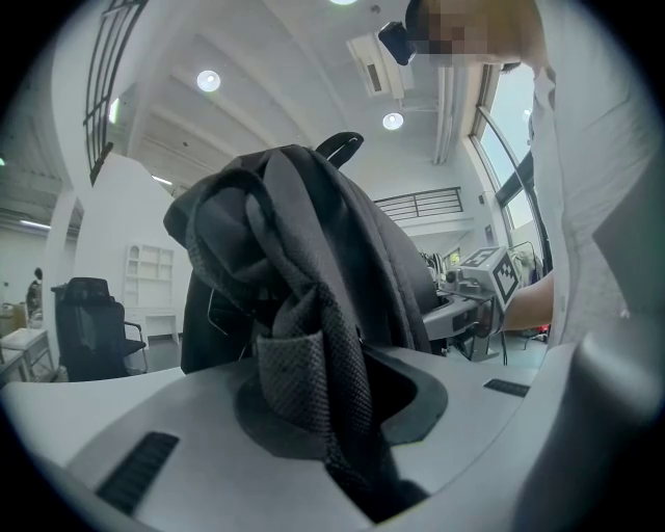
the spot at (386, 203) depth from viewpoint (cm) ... 414
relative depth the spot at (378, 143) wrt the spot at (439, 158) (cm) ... 61
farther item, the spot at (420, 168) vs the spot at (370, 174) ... spot at (370, 174)
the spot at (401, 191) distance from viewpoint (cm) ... 391
